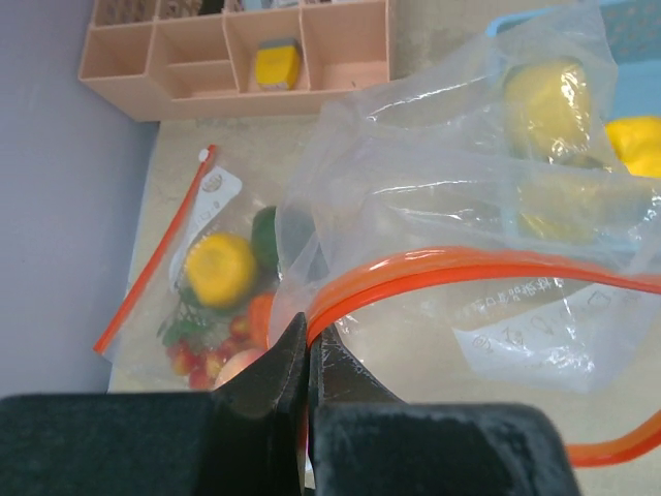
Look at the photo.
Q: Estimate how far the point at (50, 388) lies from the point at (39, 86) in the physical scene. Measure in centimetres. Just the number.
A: 30.4
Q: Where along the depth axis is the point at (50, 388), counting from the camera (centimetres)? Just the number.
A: 41.0
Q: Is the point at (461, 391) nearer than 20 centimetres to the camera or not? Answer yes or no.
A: no
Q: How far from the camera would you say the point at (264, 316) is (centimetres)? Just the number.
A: 35.1
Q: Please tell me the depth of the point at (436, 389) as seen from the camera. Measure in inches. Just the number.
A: 14.6
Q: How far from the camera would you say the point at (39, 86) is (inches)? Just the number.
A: 15.3
